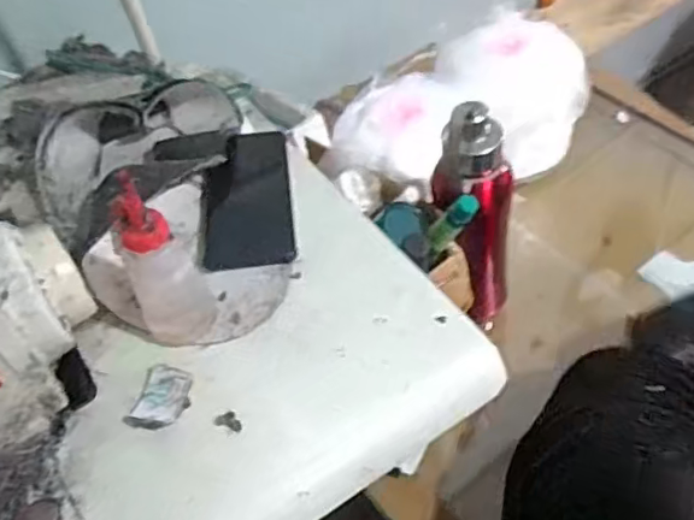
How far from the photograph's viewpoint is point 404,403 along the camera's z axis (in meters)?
0.486

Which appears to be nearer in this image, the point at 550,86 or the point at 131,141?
the point at 131,141

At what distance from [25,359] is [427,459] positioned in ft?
1.388

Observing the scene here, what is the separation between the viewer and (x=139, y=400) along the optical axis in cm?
49.4

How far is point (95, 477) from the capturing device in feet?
1.507

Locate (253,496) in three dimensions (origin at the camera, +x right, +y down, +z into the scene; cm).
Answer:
(-6.1, 15.5, 45.0)

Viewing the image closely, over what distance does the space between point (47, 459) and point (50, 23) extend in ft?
1.873

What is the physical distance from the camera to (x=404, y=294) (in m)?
0.537

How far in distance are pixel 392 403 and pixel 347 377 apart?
0.123ft

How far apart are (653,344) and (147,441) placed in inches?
18.23

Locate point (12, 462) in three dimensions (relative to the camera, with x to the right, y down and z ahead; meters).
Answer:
(-0.225, 0.136, 0.461)

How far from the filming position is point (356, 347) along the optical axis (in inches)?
20.16

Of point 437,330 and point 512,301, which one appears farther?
point 512,301

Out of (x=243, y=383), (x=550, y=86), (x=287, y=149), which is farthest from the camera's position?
(x=550, y=86)

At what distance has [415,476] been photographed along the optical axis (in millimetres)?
716

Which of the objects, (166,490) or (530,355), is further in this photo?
(530,355)

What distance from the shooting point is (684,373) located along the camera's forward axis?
0.616 meters

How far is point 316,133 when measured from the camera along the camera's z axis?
2.653 ft

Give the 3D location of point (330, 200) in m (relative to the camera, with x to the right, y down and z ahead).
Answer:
(-0.015, -0.054, 0.616)

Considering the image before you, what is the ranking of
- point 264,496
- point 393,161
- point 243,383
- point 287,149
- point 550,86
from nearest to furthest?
point 264,496 → point 243,383 → point 287,149 → point 393,161 → point 550,86

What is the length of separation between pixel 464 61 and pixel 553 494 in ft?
1.668

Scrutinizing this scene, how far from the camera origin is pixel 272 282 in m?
0.560

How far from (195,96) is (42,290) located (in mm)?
349
